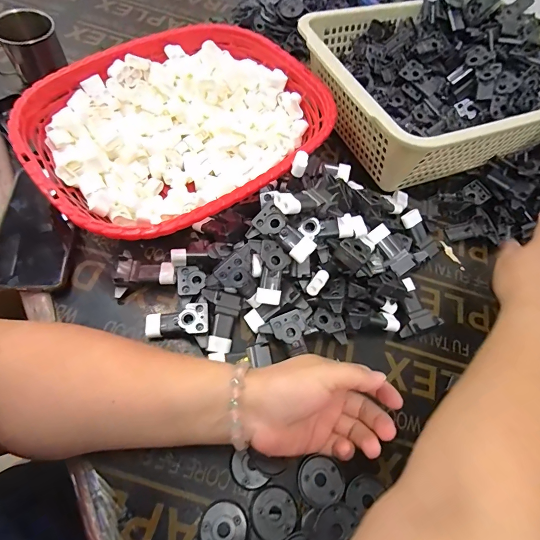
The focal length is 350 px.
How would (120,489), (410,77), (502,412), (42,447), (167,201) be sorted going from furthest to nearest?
(410,77) → (167,201) → (120,489) → (42,447) → (502,412)

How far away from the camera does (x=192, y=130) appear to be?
0.463m

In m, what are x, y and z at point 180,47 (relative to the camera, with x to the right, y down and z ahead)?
(-0.121, -0.303, 0.471)

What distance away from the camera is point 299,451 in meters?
0.293

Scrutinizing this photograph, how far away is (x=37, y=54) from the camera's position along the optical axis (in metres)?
0.514

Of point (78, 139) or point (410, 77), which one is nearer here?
point (78, 139)

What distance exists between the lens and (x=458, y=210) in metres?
0.484

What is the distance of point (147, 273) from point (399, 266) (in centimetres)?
28.9

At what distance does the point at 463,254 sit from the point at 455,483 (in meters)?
0.329

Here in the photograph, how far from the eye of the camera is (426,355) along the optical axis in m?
0.398

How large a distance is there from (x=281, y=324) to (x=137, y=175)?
0.844ft

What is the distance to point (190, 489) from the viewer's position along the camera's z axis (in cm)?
31.5

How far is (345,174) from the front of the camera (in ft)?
1.489

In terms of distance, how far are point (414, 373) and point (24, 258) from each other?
1.459 feet

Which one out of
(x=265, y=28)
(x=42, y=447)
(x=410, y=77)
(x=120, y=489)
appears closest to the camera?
(x=42, y=447)

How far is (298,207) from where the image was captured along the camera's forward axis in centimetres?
33.8

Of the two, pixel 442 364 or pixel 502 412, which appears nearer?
pixel 502 412

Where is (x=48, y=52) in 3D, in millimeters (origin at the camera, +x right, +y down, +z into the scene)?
(-332, -327, 520)

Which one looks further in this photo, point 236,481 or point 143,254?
point 143,254

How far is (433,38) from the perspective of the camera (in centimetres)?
52.9

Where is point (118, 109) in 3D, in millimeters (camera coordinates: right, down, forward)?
(-193, -204, 442)

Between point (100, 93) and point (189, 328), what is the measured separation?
1.036ft

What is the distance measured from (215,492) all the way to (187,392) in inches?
4.64
